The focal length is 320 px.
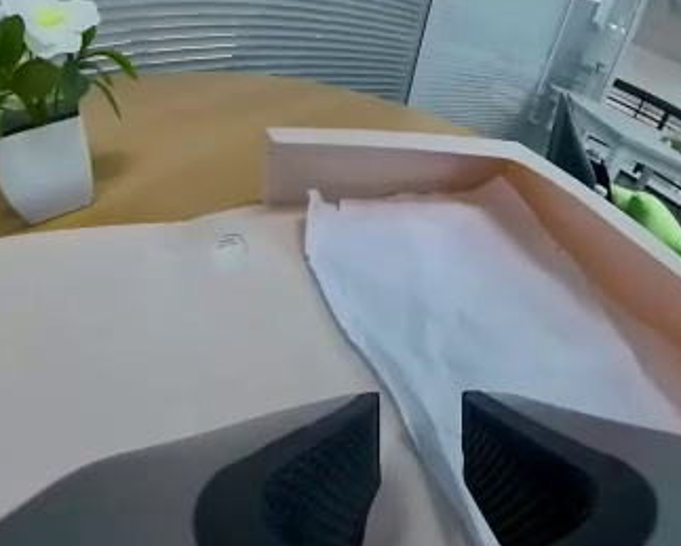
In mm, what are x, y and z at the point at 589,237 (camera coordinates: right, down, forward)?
(171, -22, 177)

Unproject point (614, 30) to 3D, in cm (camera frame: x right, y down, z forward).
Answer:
(221.4, -206.6, 158.6)

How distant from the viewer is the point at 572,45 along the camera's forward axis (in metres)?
1.364

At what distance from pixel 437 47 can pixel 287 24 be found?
551mm

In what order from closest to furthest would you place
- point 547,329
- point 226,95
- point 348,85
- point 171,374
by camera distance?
point 171,374, point 547,329, point 226,95, point 348,85

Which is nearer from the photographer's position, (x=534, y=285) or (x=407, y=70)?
(x=534, y=285)

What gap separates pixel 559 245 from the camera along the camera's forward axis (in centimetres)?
20.3

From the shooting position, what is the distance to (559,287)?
0.604 ft

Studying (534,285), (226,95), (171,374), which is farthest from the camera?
(226,95)

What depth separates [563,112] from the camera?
0.615 m

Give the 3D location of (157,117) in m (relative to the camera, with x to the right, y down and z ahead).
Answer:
(-0.232, -0.183, 0.354)

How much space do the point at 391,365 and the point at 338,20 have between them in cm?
84.9

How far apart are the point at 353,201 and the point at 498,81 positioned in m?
1.446

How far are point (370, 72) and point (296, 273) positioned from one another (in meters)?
0.866

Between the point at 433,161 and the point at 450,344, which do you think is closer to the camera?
the point at 450,344

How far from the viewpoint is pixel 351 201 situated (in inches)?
9.14

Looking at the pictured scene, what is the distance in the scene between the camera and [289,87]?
0.511 m

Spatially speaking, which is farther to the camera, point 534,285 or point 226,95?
point 226,95

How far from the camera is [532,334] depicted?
0.528ft

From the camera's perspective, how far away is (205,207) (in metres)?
0.231

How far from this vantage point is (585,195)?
18.8 centimetres

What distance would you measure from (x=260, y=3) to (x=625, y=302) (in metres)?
0.805

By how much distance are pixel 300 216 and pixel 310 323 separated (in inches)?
3.59
